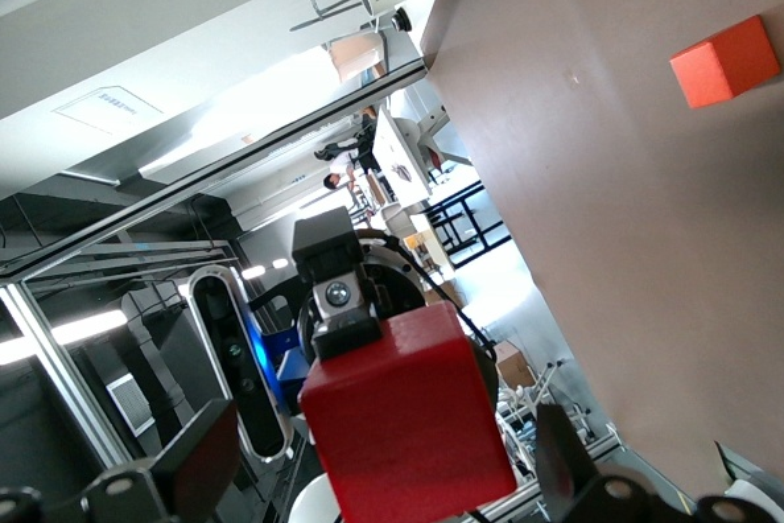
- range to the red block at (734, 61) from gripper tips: 38.1 cm
